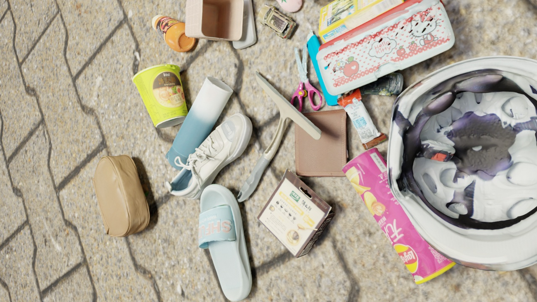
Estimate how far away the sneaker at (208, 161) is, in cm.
81.1
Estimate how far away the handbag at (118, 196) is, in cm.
97.1
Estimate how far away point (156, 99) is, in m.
0.834
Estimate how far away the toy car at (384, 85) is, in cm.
64.9
